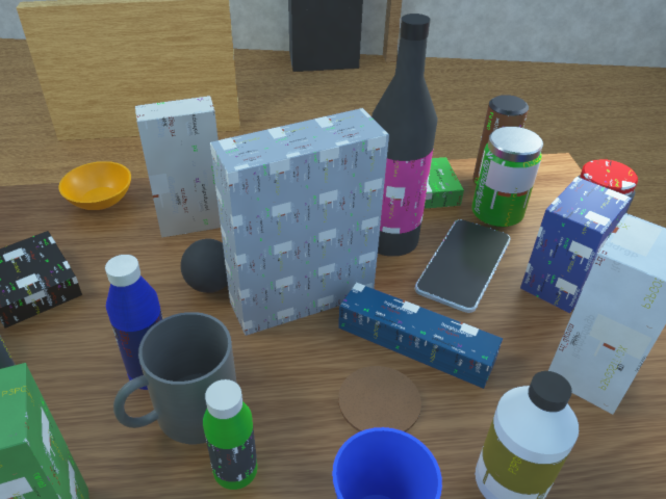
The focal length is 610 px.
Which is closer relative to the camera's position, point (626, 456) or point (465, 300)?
point (626, 456)

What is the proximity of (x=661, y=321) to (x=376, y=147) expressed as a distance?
300 mm

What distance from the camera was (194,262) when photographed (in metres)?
0.72

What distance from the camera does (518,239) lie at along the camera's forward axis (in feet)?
2.79

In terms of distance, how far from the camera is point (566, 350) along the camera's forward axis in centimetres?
63.9

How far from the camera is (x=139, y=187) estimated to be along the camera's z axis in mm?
920

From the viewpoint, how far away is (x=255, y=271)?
65.1cm

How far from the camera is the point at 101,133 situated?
2.67 metres

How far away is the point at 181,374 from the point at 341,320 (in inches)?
7.47

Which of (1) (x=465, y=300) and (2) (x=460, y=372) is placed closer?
(2) (x=460, y=372)

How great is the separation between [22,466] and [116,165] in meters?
0.58

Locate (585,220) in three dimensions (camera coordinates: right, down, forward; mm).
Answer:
(272, -31, 683)

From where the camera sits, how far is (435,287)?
767 mm

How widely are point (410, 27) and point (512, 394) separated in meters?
0.38

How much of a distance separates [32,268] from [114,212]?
0.17 m

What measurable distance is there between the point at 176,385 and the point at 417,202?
38.1 centimetres

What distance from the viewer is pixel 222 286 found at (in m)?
0.74

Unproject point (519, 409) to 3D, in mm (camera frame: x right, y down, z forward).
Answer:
(150, 129, 506)

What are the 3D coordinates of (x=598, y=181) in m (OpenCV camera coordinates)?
(0.312, -0.080, 0.744)

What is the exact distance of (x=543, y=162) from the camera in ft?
3.25
